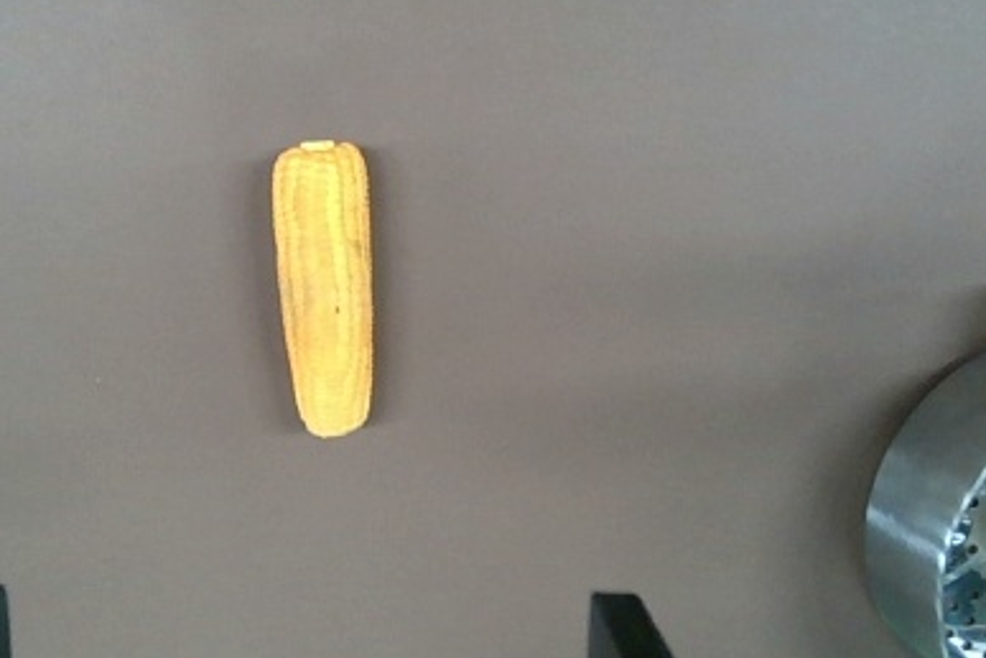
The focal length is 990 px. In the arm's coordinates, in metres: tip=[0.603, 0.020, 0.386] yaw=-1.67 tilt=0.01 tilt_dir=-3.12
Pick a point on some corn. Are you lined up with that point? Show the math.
Corn: pixel (319, 182)
Going straight down, the gripper lands at: (345, 292)
Gap right in the picture ≈ -0.012 m
Gap up in the picture ≈ 0.056 m
Picture right, in the arm's axes = (cos(yaw), sin(yaw)) = (cos(-1.67), sin(-1.67)) = (-0.099, -0.995)
Picture up, in the arm's axes = (-sin(yaw), cos(yaw)) = (0.995, -0.099)
Move = gap right × picture right + gap up × picture up = -0.012 × (-0.099, -0.995) + 0.056 × (0.995, -0.099) = (0.057, 0.006) m
Goal = tip + move = (0.603, 0.020) + (0.057, 0.006) = (0.660, 0.026) m
Length of the move = √(0.057² + 0.006²) = 0.057 m
Lined up (within 0.02 m)? 0.057 ≥ 0.02, so no
